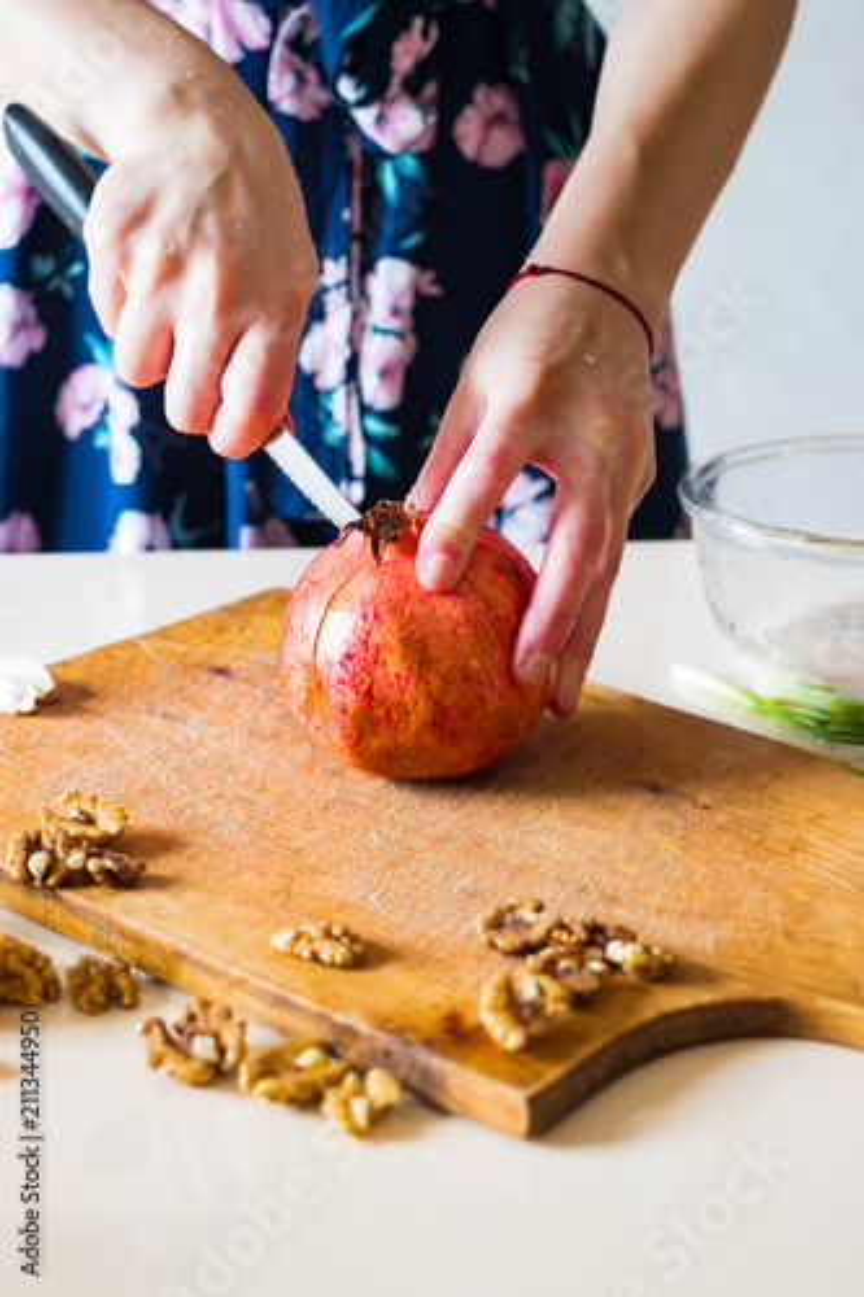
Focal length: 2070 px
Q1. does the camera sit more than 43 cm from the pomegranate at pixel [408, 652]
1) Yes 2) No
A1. 1

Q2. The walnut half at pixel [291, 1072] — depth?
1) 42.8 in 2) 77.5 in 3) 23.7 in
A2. 3

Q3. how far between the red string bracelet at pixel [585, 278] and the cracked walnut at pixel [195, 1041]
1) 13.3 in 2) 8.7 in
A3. 1

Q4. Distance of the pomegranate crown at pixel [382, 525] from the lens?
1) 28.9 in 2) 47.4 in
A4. 1

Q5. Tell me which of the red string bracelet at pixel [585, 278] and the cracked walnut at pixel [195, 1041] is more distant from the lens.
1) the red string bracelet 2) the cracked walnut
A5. 1

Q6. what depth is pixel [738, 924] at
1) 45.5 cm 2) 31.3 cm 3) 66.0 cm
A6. 3

